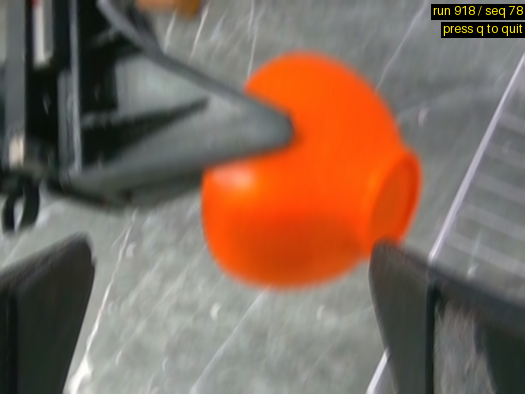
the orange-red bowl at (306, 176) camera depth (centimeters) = 17.3
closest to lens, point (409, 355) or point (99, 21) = point (409, 355)
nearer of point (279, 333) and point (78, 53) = point (78, 53)
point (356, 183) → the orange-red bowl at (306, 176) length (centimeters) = 1.9
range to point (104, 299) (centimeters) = 47.0
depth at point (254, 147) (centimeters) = 16.8
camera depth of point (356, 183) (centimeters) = 17.5
